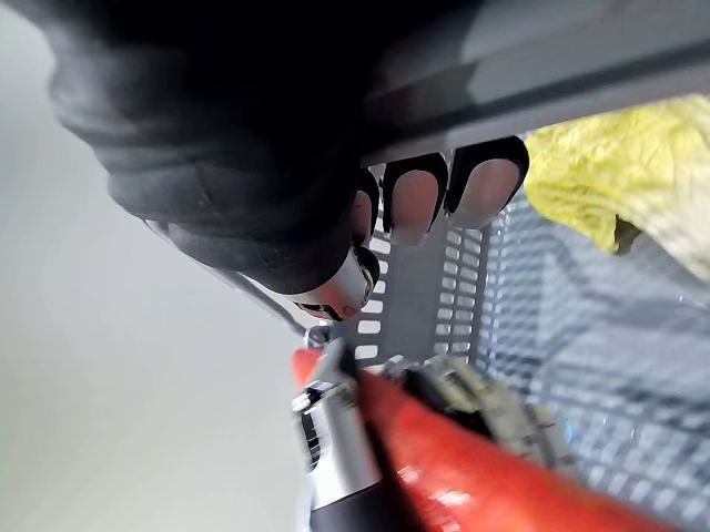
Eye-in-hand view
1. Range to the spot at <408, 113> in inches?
Roughly 2.6 in from the viewpoint.
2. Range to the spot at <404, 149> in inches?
Roughly 2.9 in from the viewpoint.
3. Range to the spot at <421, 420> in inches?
Roughly 4.5 in from the viewpoint.
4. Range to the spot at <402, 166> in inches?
Roughly 3.4 in from the viewpoint.
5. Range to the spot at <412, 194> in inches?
Roughly 3.7 in from the viewpoint.
